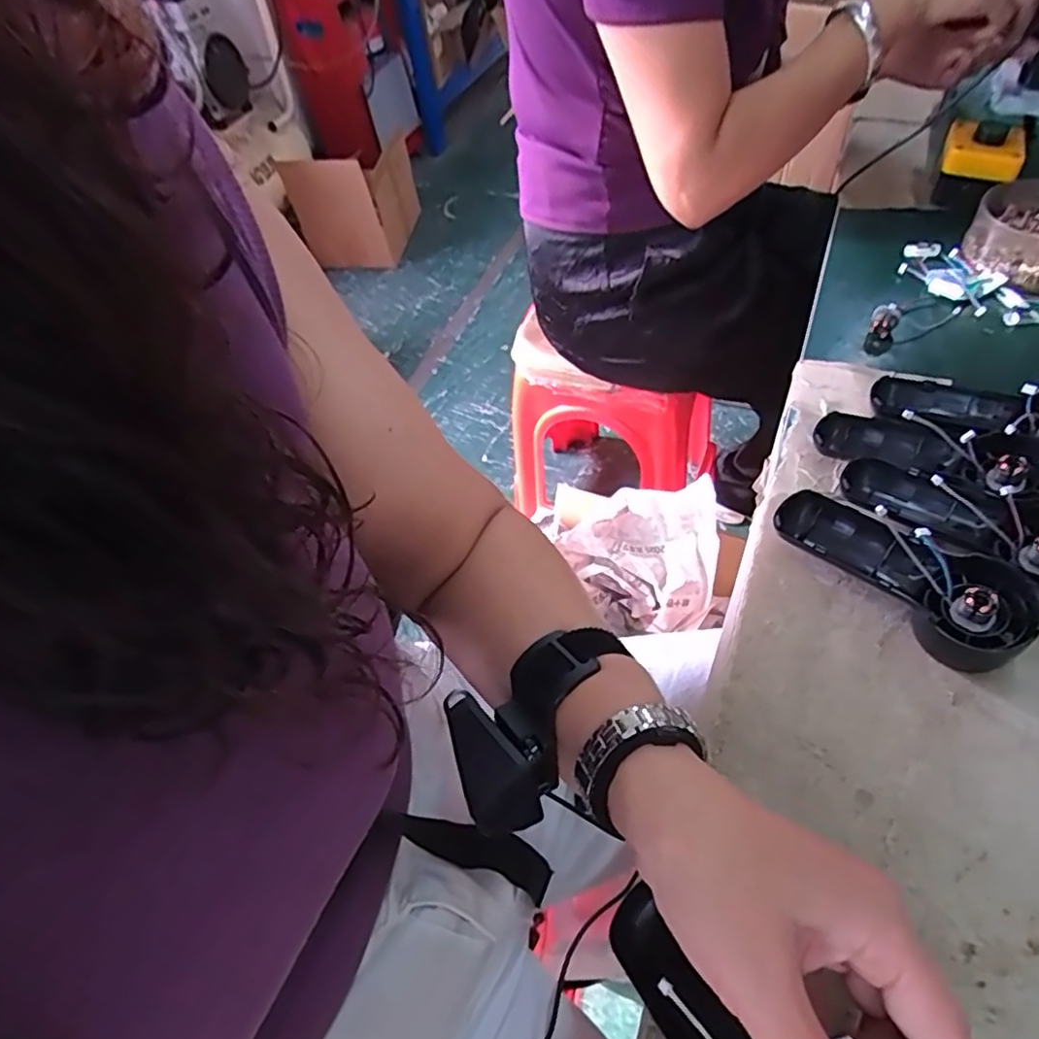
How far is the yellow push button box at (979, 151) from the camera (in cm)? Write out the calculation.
Endpoints: (942, 151), (1026, 151)
True size ≈ 8.1 cm
Apparent size = 1026 − 942 = 84 px
Focal length ≈ 640 px
Depth = focal length × true size / apparent size = 640 × 8.1 / 84 = 61.7 cm
